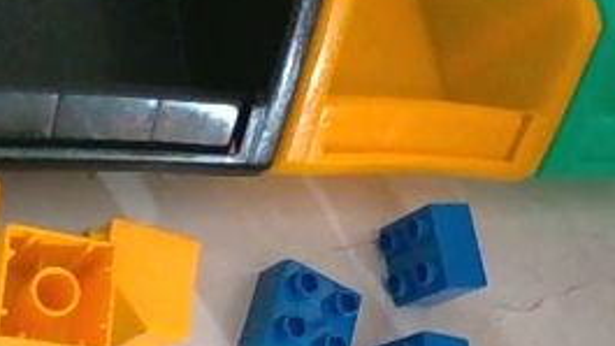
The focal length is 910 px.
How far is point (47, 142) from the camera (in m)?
0.266
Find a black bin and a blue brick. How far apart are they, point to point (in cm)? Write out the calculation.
Black bin: at (77, 29), depth ≈ 32.1 cm
Blue brick: at (305, 314), depth ≈ 30.2 cm
Difference across the image ≈ 12.5 cm
Depth difference = 32.1 - 30.2 = 1.9 cm
Straight-line distance = √(difference across the image² + depth difference²) = √(12.5² + 1.9²) = 12.6 cm
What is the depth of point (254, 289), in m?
0.318
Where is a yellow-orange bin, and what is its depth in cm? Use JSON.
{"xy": [460, 24], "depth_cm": 38.4}
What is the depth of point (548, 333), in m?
0.374
